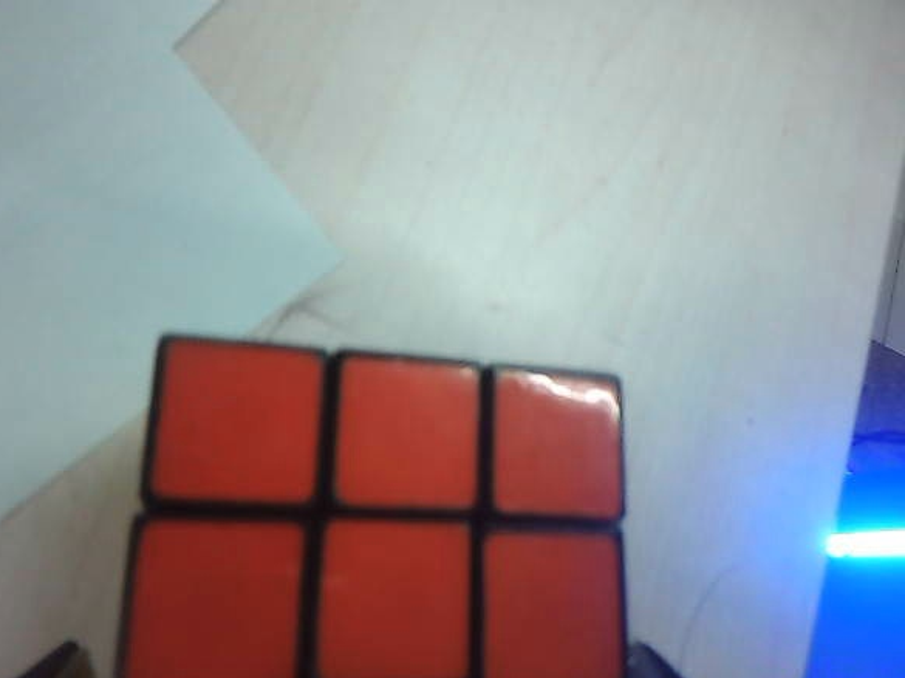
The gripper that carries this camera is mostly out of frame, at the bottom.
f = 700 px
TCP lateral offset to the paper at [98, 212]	5.2 centimetres left
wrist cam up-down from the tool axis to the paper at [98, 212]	4.2 centimetres up
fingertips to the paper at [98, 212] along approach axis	6.5 centimetres
